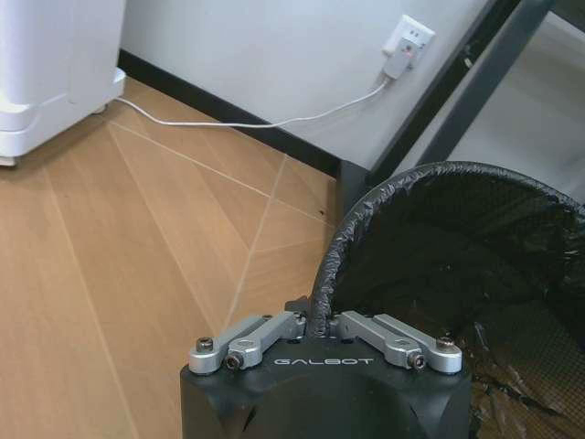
- Find the distance between the point at (244,58) and the camera.
- 0.894 metres
- I'd like to know how much farther the point at (503,156) is than the point at (264,263) from where the camera is.
- 0.263 metres
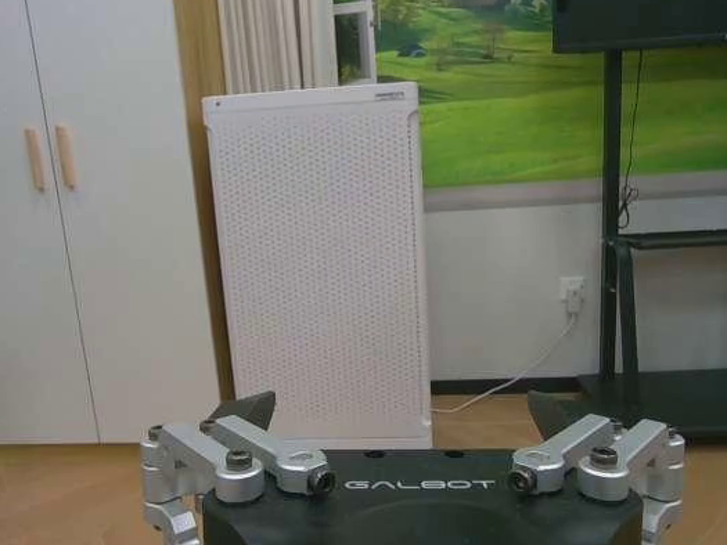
- Find the distance between the point at (189,412) and the camera.
- 1.609 metres
- I'd like to know how much farther the point at (558,370) is than the point at (198,123) from where the camera is.
- 0.475 metres
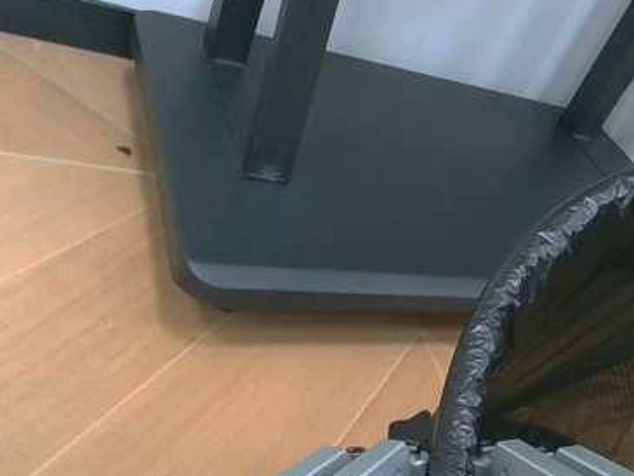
- Find the distance between the point at (54,327) and the camera.
- 0.535 metres
- I'd like to know how much farther the point at (403,299) is than the point at (9,440) from where the camera is.
- 0.121 metres
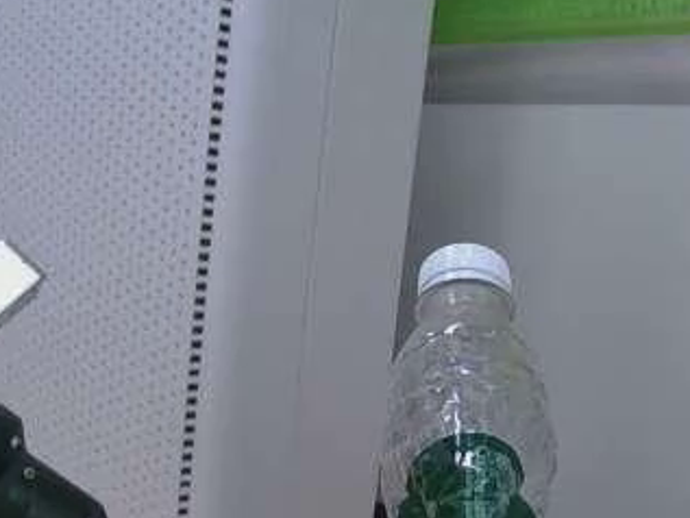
- Find the distance between the point at (634,218) and the camera.
- 1.077 metres
- I'd like to know how much farther the point at (547,33) is than the point at (194,79) from where the camera is.
- 0.341 metres
